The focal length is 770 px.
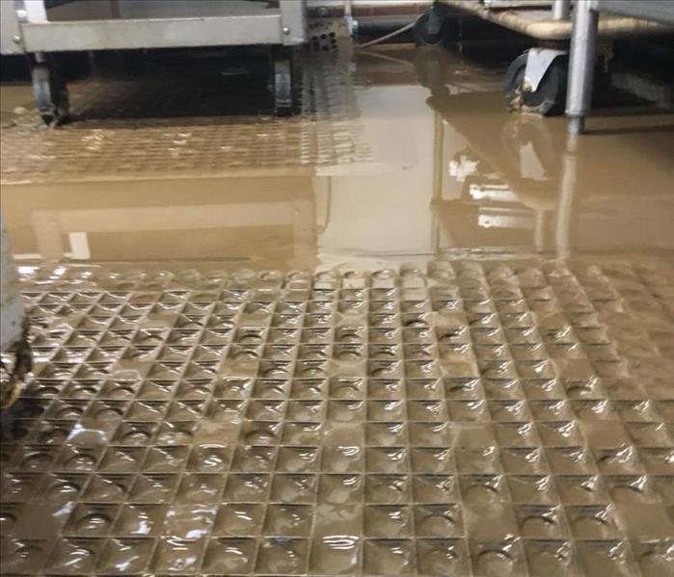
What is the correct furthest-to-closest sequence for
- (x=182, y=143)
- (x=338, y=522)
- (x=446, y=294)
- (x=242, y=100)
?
(x=242, y=100), (x=182, y=143), (x=446, y=294), (x=338, y=522)

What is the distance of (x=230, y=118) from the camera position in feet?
7.96

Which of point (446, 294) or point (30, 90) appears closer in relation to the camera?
point (446, 294)

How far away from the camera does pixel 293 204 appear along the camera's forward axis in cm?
162

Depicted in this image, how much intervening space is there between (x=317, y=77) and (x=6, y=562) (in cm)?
273

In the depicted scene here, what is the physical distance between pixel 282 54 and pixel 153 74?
1191 mm

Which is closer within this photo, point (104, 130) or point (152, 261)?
point (152, 261)

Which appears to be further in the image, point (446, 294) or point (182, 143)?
point (182, 143)

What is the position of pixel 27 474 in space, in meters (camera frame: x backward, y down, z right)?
(-0.83, 0.20, -0.33)

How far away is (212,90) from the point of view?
2906 millimetres

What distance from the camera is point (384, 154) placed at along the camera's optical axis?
1.97 m

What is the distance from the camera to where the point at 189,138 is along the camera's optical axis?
86.1 inches

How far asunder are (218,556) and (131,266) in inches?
29.5

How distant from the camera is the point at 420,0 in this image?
414 centimetres

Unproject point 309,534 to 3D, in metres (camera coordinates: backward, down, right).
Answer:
(-0.74, 0.24, -0.03)

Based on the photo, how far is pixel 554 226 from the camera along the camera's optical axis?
1.46m

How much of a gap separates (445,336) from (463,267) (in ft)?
0.82

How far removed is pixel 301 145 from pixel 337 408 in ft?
4.12

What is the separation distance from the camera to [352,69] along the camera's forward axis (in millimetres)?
3379

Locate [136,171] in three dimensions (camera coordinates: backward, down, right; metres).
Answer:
(-1.88, -0.28, -0.49)

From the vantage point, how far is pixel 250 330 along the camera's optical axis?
1.12m

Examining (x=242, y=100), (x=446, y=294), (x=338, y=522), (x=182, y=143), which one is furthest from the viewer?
(x=242, y=100)

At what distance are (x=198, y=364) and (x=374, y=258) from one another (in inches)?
17.0
